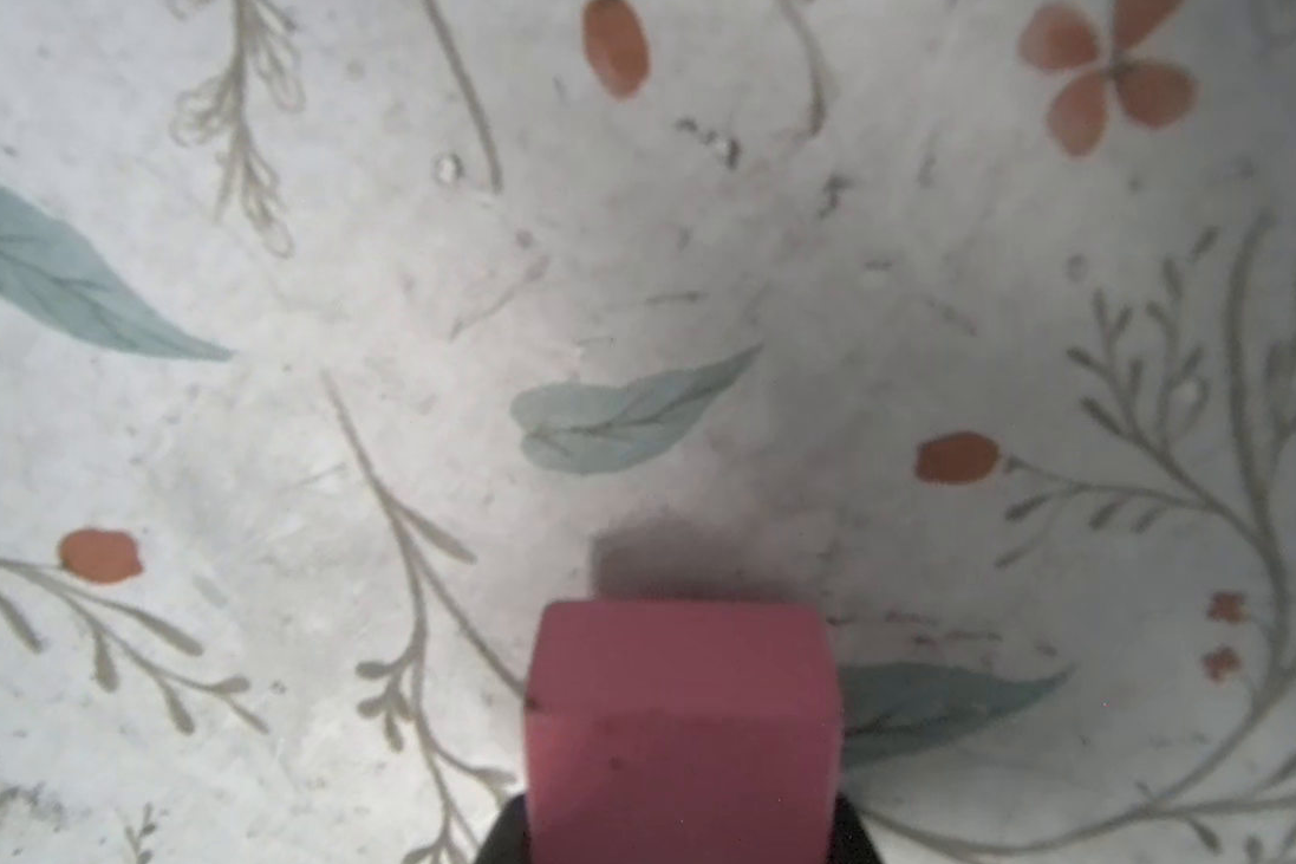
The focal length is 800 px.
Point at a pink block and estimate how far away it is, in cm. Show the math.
Position in the image: (678, 696)
Edge pixels: (532, 857), (825, 857)
Span in the image = 825 − 532 = 293 px
Real span ≈ 2.9 cm
Depth = focal length × real span ÷ span in the image = 800 × 2.9 ÷ 293 = 7.9 cm
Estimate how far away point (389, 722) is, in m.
0.099
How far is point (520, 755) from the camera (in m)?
0.099
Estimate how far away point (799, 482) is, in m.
0.082
